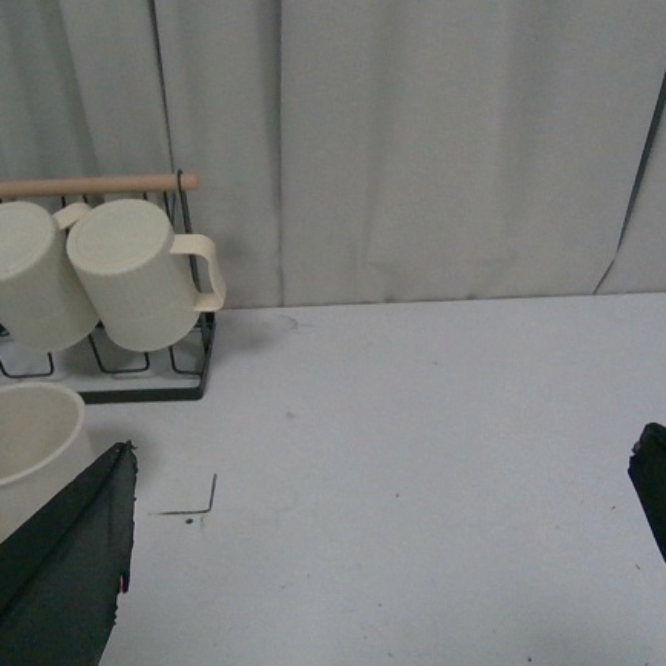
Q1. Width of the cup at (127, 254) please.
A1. Approximately 96mm.

